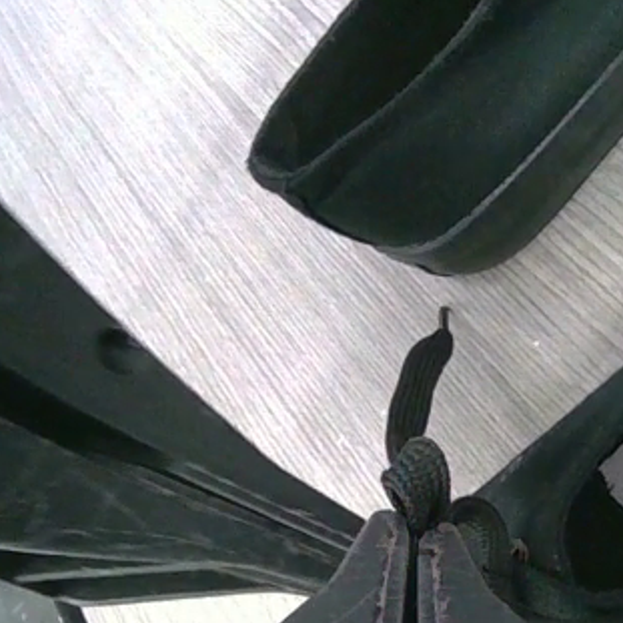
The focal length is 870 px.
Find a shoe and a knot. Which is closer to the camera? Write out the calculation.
Shoe: pixel (493, 59), depth ≈ 22.0 cm
Knot: pixel (417, 475), depth ≈ 13.4 cm
Depths: 13.4 < 22.0
Closer: knot
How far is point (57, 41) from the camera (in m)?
0.467
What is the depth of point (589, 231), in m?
0.253
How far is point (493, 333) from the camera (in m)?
0.272
